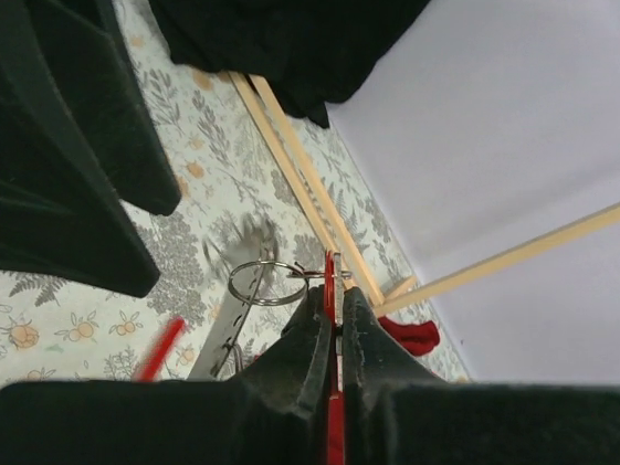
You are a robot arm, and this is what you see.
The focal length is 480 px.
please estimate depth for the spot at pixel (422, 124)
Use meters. 0.731
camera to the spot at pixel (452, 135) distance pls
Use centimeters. 70.8
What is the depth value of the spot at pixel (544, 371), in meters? 0.722
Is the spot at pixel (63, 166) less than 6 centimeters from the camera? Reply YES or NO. NO
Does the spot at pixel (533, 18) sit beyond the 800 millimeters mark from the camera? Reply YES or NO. NO
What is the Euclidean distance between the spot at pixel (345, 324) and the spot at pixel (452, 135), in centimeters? 65.6
